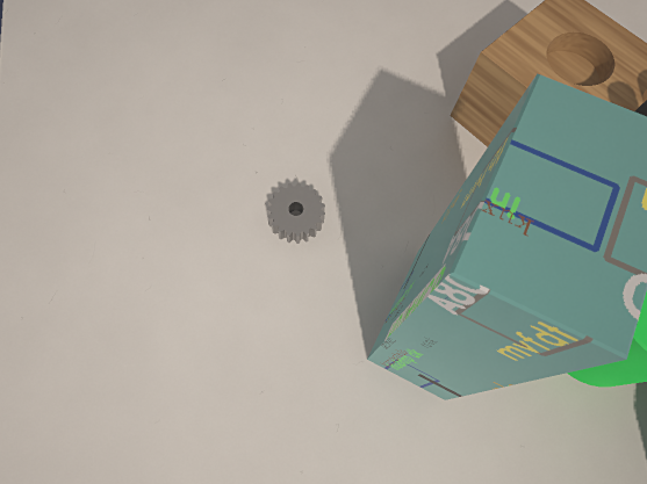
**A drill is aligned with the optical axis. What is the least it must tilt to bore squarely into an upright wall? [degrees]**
69

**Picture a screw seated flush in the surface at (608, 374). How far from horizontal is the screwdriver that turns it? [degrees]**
0

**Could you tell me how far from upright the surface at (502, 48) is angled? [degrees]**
90

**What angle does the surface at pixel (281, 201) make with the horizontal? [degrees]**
0

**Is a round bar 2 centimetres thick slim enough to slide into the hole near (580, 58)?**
yes

